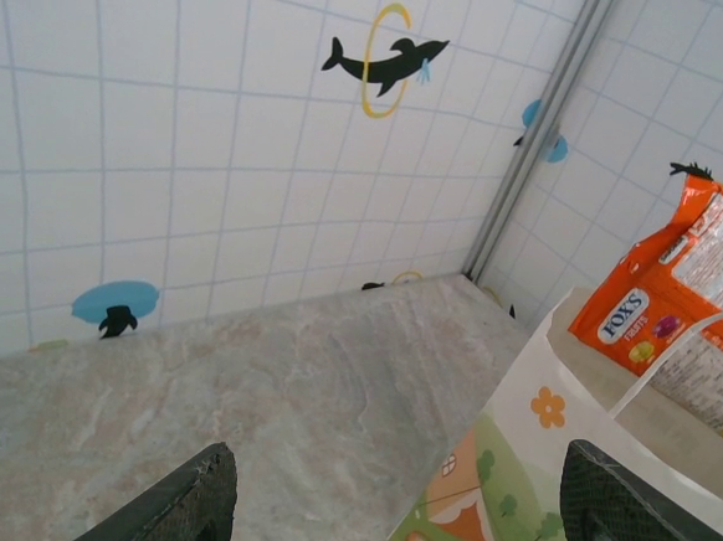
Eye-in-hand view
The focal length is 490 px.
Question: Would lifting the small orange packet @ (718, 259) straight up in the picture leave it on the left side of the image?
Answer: no

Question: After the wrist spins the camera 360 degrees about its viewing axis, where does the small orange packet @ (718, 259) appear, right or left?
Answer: right

